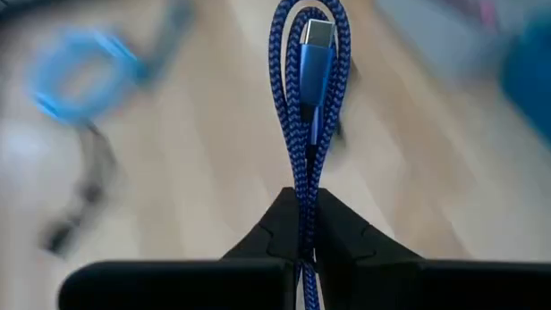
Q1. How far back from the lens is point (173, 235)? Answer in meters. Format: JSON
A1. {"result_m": 0.289}

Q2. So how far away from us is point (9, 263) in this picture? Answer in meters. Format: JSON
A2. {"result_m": 0.306}

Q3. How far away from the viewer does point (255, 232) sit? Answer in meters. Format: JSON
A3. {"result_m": 0.071}

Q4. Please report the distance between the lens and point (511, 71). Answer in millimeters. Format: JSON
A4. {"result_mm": 274}

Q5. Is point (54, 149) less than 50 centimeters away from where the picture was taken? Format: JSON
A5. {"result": true}

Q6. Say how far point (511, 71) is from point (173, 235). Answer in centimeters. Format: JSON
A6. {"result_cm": 36.5}

